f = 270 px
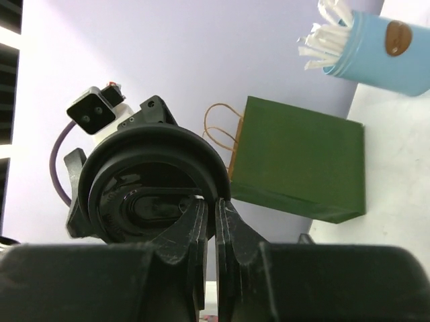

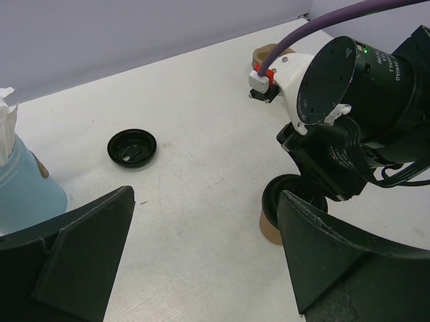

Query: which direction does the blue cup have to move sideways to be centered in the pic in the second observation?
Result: Right
